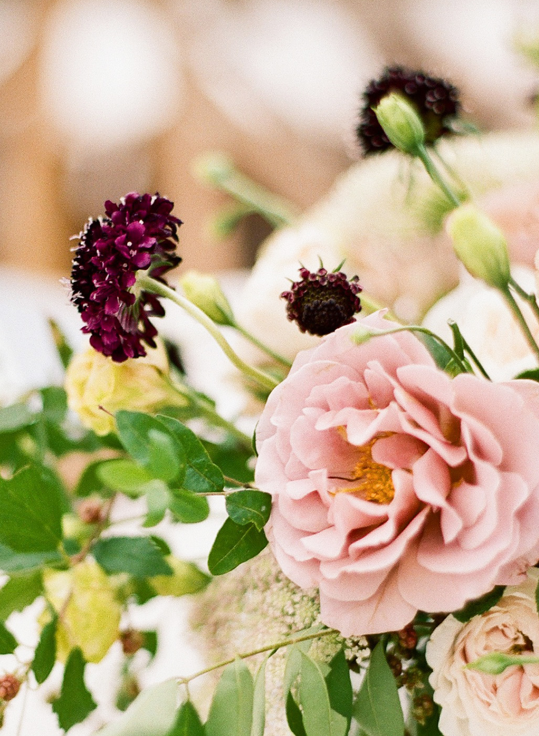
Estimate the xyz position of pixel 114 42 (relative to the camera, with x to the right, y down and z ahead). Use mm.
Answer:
(-424, -885, 3329)

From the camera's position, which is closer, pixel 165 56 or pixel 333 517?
pixel 333 517

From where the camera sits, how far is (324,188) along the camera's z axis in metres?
1.77

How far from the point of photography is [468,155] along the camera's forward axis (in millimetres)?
674

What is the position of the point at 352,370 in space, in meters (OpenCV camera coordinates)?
(0.03, 0.00, 0.44)

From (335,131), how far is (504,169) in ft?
7.90

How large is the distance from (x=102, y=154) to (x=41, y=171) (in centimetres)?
131

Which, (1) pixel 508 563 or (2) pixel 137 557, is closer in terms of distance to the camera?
(1) pixel 508 563

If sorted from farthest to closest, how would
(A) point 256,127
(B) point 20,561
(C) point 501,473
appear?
(A) point 256,127
(B) point 20,561
(C) point 501,473

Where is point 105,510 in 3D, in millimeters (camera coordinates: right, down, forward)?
(-87, 75, 629)

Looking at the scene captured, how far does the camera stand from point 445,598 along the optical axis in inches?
16.6

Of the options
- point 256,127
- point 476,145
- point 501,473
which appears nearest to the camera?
point 501,473

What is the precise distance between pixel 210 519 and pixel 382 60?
8.43ft

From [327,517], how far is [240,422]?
0.23 metres

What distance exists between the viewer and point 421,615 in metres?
0.52

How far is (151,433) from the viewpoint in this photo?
1.53 feet

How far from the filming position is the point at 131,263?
18.6 inches

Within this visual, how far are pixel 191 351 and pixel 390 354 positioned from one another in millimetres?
485

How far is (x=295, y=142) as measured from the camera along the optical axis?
1821 mm

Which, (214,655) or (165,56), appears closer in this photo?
(214,655)

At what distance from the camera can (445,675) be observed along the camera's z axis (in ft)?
1.57

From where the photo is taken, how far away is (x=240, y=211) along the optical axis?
0.69 metres

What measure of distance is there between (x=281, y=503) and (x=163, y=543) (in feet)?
0.37
